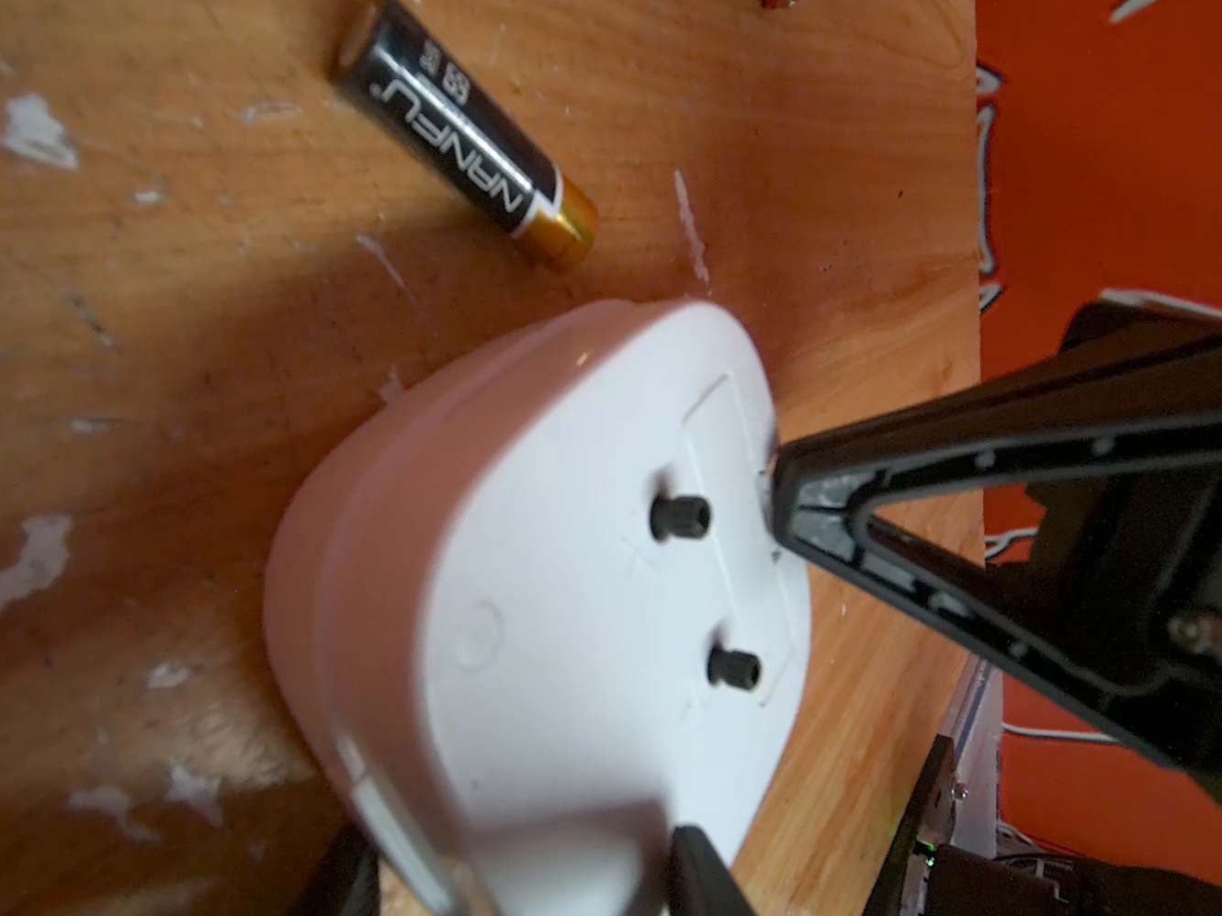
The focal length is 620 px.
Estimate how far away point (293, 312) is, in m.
0.089
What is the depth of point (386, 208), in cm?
9.9
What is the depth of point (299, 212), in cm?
8.9
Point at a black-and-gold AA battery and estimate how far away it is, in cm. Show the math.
Position in the image: (396, 73)
Opposite edges: (435, 168), (498, 107)
Span in the image = sqrt((498 - 435)^2 + (168 - 107)^2) = 88 px
Physical span ≈ 1.3 cm
Depth = focal length * physical span / span in the image = 620 * 1.3 / 88 = 9.2 cm
